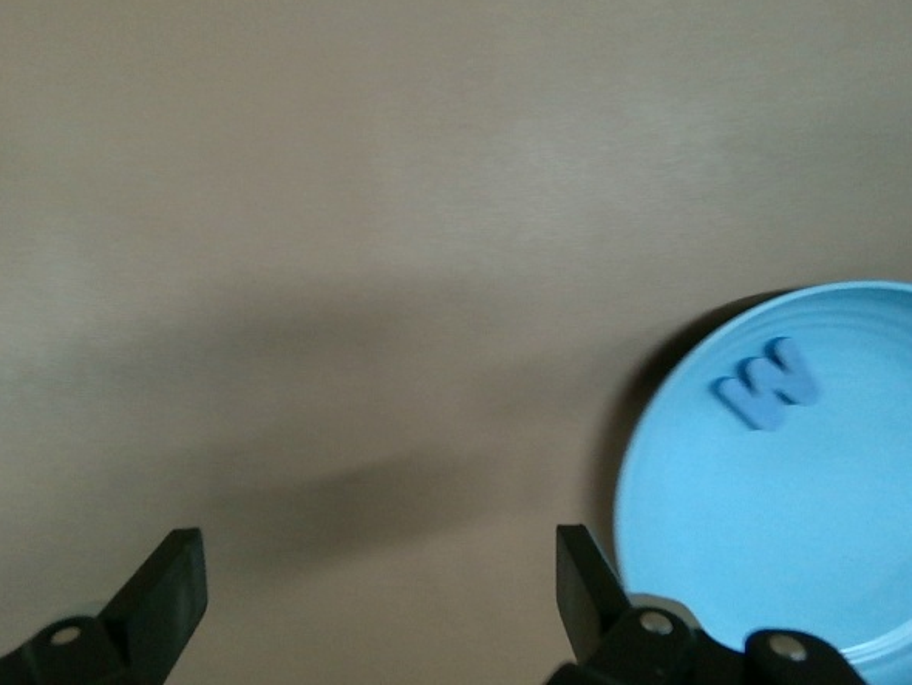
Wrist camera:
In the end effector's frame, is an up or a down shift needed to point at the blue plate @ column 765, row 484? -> down
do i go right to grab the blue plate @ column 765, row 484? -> Yes.
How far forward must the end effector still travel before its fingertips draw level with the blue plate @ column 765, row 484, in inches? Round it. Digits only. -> 4
